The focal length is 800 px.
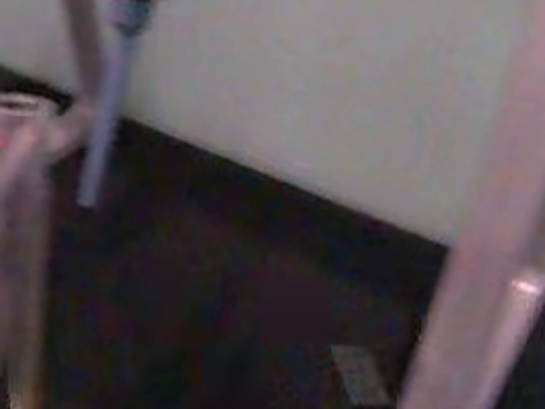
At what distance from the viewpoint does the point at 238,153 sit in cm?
52.5

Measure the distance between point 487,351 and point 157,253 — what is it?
0.630 feet

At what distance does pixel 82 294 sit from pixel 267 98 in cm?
17.2

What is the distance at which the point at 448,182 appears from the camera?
0.467 m

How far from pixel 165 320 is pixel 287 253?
0.087 m

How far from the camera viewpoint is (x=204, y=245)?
1.471ft

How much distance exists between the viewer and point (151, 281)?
419mm

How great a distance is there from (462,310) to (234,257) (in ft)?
0.548

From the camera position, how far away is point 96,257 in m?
0.428

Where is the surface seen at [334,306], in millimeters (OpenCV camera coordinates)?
(29, 50, 422)

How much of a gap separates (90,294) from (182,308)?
4.7 centimetres

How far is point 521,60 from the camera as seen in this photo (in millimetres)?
269

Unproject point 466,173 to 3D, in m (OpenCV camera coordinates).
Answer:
(0.103, -0.018, 0.459)

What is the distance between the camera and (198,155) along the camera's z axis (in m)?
0.523

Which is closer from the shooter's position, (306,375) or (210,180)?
(306,375)

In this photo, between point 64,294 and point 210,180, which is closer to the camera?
point 64,294

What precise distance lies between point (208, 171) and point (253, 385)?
0.173m

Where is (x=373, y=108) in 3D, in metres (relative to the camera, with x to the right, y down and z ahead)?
(0.055, -0.055, 0.467)

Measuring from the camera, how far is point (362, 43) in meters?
0.451

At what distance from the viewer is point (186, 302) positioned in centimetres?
41.0
